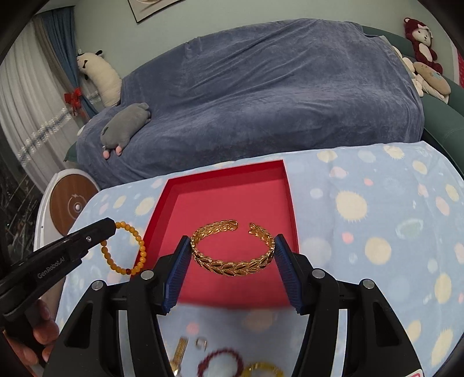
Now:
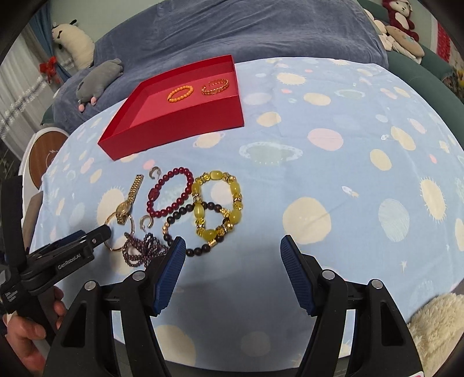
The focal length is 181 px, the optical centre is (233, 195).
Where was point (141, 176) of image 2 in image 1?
[188, 340]
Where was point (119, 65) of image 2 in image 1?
[146, 111]
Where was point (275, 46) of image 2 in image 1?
[315, 108]
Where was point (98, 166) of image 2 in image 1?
hidden
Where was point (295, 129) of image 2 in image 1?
hidden
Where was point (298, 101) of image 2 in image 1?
[359, 258]
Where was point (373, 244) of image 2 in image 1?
out of view
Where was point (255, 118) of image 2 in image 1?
hidden
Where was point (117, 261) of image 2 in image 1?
out of view
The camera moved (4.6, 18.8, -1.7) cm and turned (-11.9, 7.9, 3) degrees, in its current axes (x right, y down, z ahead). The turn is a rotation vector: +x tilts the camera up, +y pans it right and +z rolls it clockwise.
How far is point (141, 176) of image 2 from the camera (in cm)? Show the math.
Same point in image 1: (188, 340)
Lens distortion: too large to triangulate
Depth ≈ 22.6 cm
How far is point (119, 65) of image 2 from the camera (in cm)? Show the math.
Same point in image 1: (146, 111)
Lens distortion: too large to triangulate
Depth ≈ 88.7 cm
